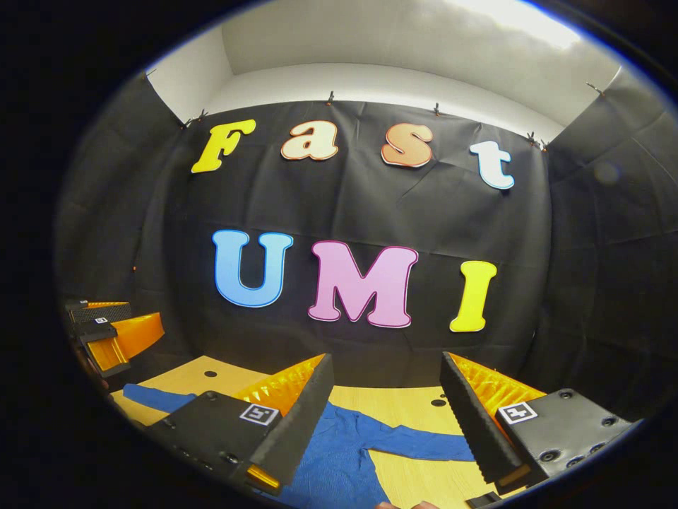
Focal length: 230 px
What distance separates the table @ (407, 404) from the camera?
60.0 centimetres.
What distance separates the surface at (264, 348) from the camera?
78.3 centimetres.
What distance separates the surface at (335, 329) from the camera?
76.8 centimetres.
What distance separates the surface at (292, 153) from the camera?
85.2 centimetres.
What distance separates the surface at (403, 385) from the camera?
73.7 centimetres.
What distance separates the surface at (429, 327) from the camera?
73.8 centimetres.
